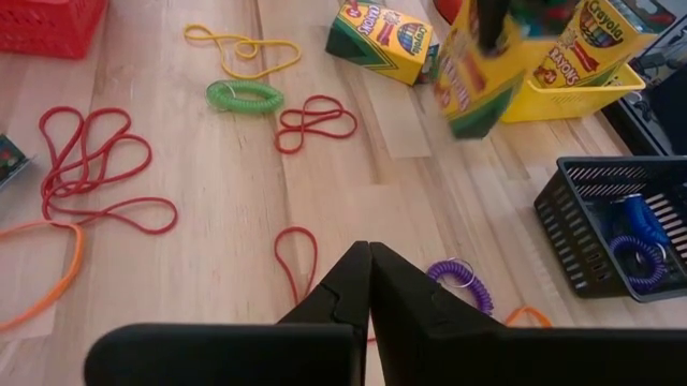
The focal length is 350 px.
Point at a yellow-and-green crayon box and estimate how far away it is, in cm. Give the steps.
Location: (380, 38)
Edge pixels: (334, 21), (425, 56)
Size in pixels = sqrt((425 - 334)**2 + (56 - 21)**2) = 97 px
Real size ~ 9.6 cm
Depth = focal length * real size / size in pixels = 350 * 9.6 / 97 = 34.6 cm
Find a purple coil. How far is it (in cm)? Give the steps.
Location: (449, 267)
Edge pixels: (434, 263), (492, 301)
Size in pixels = sqrt((492 - 434)**2 + (301 - 263)**2) = 69 px
Real size ~ 4.9 cm
Depth = focal length * real size / size in pixels = 350 * 4.9 / 69 = 24.9 cm
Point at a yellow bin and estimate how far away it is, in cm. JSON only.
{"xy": [571, 102], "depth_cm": 34.5}
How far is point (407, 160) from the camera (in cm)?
30.5
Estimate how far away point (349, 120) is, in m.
0.313
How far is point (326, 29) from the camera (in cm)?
37.4
